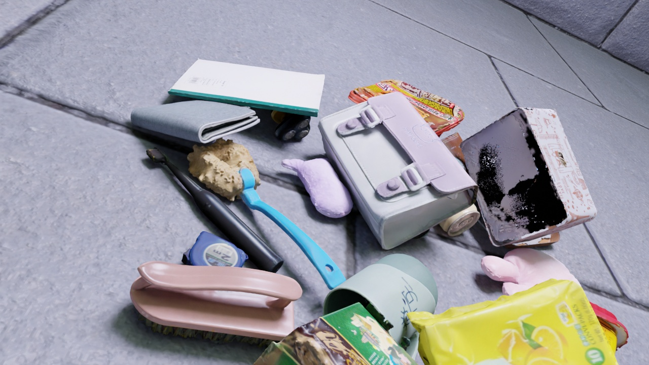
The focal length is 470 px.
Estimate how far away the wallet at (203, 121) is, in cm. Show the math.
Edges: (131, 112), (255, 125)
Physical size parallel to the image plane ≈ 15.7 cm
Apparent size = √((255 - 131)² + (125 - 112)²) = 125 px
Distance from the camera = focal length × physical size / apparent size = 470 × 15.7 / 125 = 59.0 cm
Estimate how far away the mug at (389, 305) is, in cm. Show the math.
Edges: (324, 299), (417, 345)
Physical size parallel to the image plane ≈ 10.9 cm
Apparent size = √((417 - 324)² + (345 - 299)²) = 104 px
Distance from the camera = focal length × physical size / apparent size = 470 × 10.9 / 104 = 49.3 cm
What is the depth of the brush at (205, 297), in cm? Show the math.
Edges: (130, 294), (294, 310)
Physical size parallel to the image plane ≈ 14.8 cm
Apparent size = √((294 - 130)² + (310 - 294)²) = 165 px
Distance from the camera = focal length × physical size / apparent size = 470 × 14.8 / 165 = 42.2 cm
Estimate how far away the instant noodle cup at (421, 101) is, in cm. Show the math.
Edges: (359, 87), (457, 124)
Physical size parallel to the image plane ≈ 18.4 cm
Apparent size = √((457 - 359)² + (124 - 87)²) = 105 px
Distance from the camera = focal length × physical size / apparent size = 470 × 18.4 / 105 = 82.4 cm
